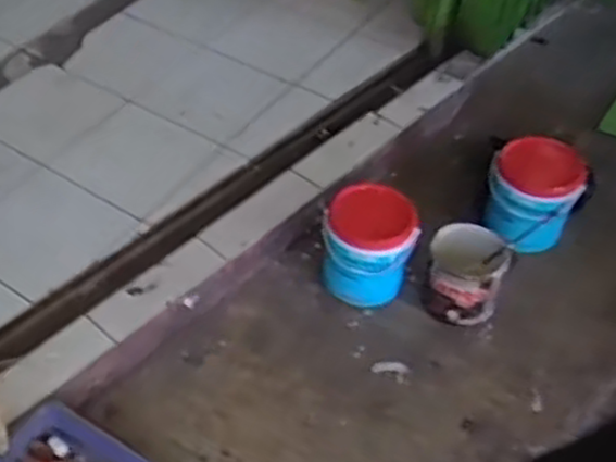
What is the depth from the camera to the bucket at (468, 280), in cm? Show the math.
Edge pixels: (467, 222), (467, 326)
Physical size parallel to the image plane ≈ 21.2 cm
Size in the image = 326 - 222 = 104 px
Focal length ≈ 830 px
Distance from the camera = focal length * physical size / size in the image = 830 * 21.2 / 104 = 169.2 cm
